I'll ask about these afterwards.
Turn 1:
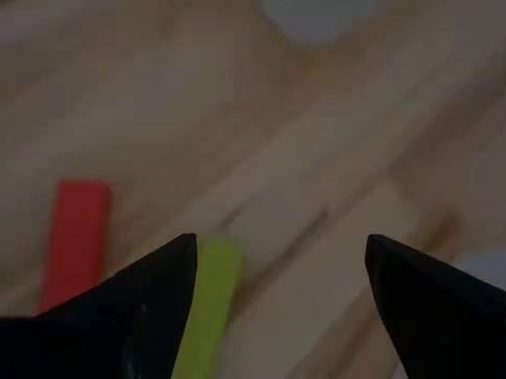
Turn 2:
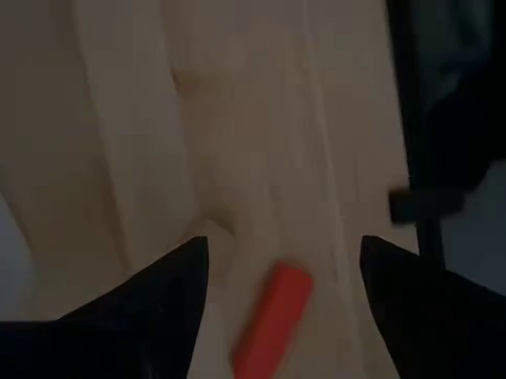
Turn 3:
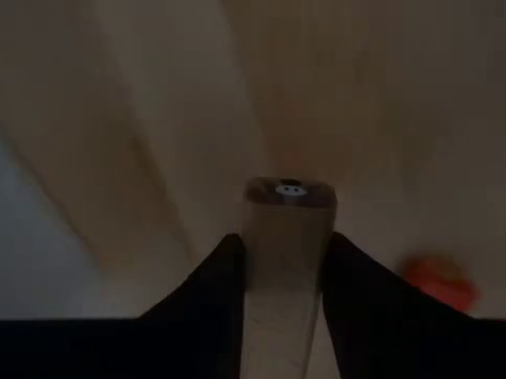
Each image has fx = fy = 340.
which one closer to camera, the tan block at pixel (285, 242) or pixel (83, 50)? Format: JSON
{"estimate": "tan block at pixel (285, 242)"}
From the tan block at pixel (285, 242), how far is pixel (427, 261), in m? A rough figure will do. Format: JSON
{"estimate_m": 0.08}
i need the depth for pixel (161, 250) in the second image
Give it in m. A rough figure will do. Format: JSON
{"estimate_m": 0.21}
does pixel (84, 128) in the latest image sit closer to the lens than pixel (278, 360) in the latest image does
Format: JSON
{"estimate": false}
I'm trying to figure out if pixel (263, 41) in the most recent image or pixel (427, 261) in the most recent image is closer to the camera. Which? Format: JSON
{"estimate": "pixel (263, 41) in the most recent image"}
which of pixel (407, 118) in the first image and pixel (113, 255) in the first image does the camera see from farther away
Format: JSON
{"estimate": "pixel (407, 118) in the first image"}
